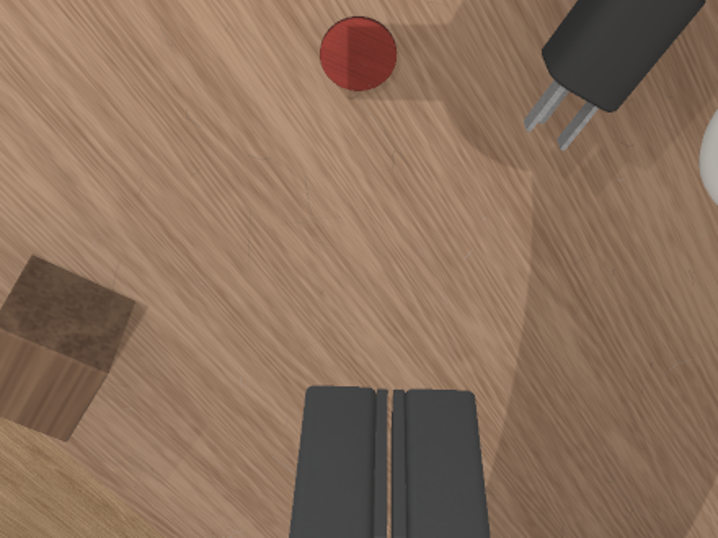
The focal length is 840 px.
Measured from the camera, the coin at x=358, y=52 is 25.7 cm away.
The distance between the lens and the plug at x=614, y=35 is 22.8 cm.
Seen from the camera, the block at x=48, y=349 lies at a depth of 28.2 cm.
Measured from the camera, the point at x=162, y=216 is 29.7 cm away.
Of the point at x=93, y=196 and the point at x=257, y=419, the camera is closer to the point at x=93, y=196.
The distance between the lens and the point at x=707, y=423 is 35.5 cm.
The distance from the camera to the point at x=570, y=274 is 31.0 cm.
